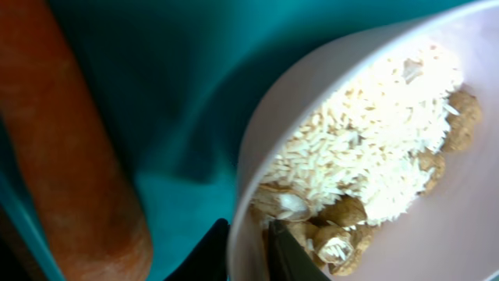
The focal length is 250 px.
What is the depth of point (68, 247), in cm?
7.5
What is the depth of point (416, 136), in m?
0.105
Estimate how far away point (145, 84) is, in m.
0.081
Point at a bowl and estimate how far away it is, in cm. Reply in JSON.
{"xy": [437, 245], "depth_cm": 11.4}
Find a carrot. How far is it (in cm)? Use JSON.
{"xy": [87, 206], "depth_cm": 7.2}
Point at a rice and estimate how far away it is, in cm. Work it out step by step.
Pixel: (348, 152)
Opposite edges: (324, 207), (441, 47)
Size in the image = sqrt((441 - 324)^2 + (207 - 47)^2) = 198 px
True size ≈ 7.5 cm
Depth = focal length * true size / size in the image = 250 * 7.5 / 198 = 9.5 cm
